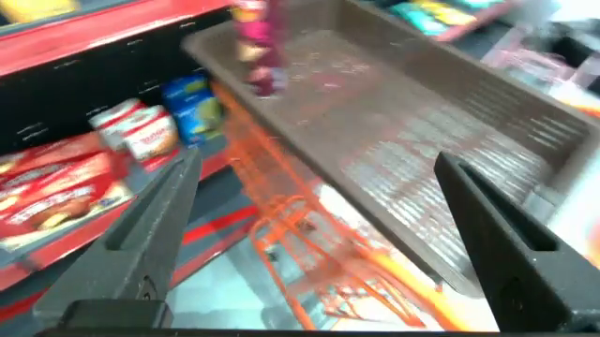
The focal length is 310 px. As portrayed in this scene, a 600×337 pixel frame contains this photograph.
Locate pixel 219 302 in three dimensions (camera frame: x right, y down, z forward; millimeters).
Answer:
(-263, 455, 1023)

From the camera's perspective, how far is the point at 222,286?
1.047m

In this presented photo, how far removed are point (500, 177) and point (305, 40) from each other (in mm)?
435

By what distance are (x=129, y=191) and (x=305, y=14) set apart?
0.569 meters

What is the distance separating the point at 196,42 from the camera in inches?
20.11

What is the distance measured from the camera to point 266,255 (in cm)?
108.6

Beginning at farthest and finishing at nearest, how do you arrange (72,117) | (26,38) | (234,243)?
(234,243) → (72,117) → (26,38)

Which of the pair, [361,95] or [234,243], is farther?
[234,243]

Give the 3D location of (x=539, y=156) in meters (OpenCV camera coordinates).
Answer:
(0.378, -0.017, 0.475)

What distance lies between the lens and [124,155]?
72.0cm

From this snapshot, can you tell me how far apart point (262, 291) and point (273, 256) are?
12.0 centimetres

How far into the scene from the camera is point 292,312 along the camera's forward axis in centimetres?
100.7

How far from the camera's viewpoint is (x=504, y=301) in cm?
8.3

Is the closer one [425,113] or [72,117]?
[425,113]

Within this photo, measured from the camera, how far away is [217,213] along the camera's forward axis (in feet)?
3.705

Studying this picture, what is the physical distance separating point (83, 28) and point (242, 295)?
2.901 ft

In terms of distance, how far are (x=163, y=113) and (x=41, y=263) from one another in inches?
16.38

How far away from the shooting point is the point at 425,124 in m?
0.527

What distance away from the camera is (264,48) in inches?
18.27

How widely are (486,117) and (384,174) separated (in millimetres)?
220

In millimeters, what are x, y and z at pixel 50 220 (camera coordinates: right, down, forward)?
(-521, 112, 638)

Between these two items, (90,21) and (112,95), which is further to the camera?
(112,95)

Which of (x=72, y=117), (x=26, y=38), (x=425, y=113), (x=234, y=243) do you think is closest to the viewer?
(x=26, y=38)
